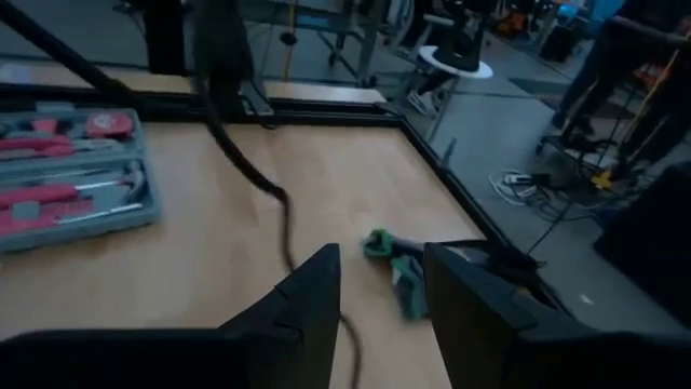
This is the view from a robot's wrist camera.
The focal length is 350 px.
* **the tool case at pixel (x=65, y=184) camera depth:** 42 cm
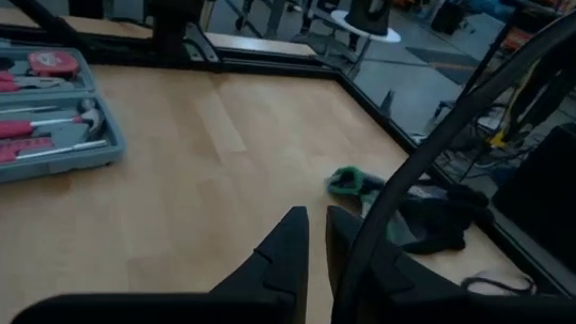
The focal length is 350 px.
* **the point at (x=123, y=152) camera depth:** 39 cm
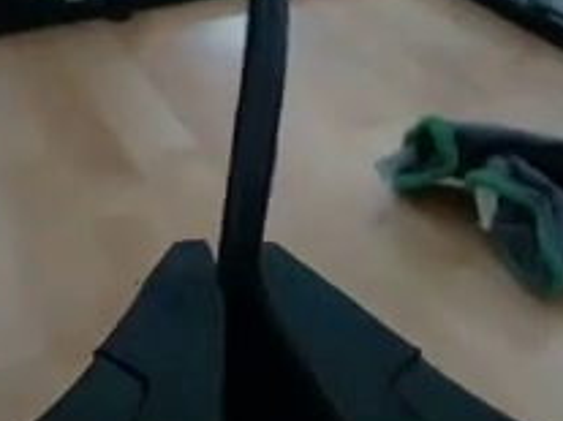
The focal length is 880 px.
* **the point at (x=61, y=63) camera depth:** 66 cm
